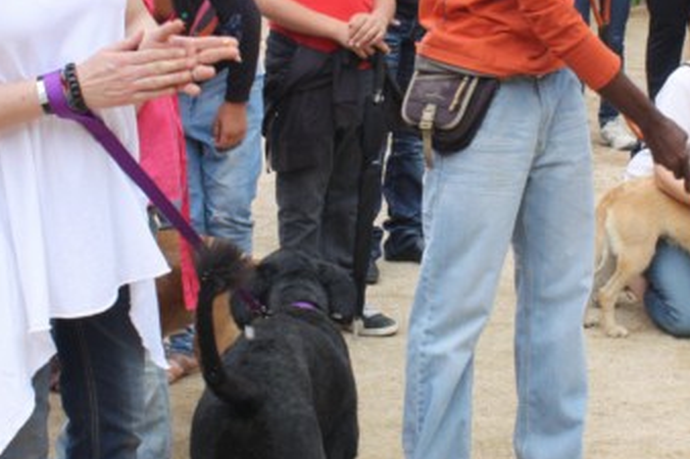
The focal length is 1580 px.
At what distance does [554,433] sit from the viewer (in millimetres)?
4278

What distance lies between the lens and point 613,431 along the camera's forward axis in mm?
4945

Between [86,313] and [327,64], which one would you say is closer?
[86,313]

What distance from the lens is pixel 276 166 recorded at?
5728mm

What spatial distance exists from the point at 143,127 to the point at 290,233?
174cm

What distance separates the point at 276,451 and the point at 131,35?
0.97 m

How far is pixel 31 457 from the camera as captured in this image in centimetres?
304

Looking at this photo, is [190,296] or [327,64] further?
[327,64]

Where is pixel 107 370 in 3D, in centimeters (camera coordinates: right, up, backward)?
(-46, -27, -314)

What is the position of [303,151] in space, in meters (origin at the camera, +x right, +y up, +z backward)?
(-0.15, 0.28, -5.68)

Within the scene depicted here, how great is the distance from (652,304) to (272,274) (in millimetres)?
2512

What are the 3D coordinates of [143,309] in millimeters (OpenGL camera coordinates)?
(-388, -153, -3101)

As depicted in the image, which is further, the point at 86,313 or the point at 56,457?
the point at 56,457

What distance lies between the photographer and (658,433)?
4.91 meters

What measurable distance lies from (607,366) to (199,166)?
5.26ft

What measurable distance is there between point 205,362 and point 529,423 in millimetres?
1313

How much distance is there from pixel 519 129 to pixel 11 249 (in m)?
1.51

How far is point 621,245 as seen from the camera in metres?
5.99

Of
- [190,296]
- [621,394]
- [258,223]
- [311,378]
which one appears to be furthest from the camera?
[258,223]

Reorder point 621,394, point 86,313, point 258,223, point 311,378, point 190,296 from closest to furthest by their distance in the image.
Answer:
1. point 86,313
2. point 311,378
3. point 190,296
4. point 621,394
5. point 258,223

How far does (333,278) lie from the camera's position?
3.95 meters

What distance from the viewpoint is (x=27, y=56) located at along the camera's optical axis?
112 inches

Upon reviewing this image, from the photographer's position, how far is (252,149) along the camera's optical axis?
18.5 feet
